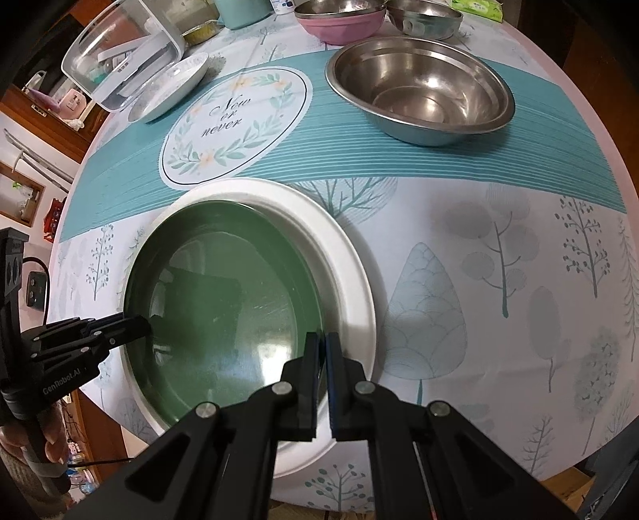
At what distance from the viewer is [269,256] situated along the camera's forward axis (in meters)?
0.153

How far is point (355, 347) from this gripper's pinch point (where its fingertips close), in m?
0.018

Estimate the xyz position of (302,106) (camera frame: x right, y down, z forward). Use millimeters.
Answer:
(-17, -165, 197)

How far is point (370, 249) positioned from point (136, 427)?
0.960ft

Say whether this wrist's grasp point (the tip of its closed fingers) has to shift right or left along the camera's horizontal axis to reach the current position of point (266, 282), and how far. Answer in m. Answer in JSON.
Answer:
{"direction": "left", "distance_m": 0.035}

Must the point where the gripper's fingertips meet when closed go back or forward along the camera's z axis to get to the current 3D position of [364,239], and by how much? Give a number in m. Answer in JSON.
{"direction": "forward", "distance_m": 0.028}

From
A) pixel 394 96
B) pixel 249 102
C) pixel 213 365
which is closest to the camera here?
pixel 213 365

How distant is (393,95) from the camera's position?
6.89 inches

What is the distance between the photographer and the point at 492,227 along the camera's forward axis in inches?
5.48

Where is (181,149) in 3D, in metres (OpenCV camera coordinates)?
(-0.162, -0.147, 0.224)

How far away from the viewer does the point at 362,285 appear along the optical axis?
0.134 m

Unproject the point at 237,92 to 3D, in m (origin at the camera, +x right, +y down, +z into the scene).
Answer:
(-0.104, -0.229, 0.229)

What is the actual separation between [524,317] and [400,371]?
9.6cm

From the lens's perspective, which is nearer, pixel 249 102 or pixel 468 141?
pixel 468 141

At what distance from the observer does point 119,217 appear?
23.1 cm

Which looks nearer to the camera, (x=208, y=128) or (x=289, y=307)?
(x=289, y=307)

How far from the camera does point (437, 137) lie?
0.126 meters

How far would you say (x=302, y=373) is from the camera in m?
0.088

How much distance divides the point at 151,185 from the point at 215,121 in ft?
0.348

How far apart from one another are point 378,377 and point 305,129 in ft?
0.670

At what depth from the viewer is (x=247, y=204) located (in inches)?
6.42

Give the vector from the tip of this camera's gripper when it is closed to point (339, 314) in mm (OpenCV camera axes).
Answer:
(10, -15, 6)

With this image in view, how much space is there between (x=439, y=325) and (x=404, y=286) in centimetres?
3.3

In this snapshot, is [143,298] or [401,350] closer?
[401,350]

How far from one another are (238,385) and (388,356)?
0.099 meters

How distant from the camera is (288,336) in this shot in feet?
0.469

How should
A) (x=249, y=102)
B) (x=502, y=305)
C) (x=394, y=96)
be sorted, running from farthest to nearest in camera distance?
(x=249, y=102)
(x=394, y=96)
(x=502, y=305)
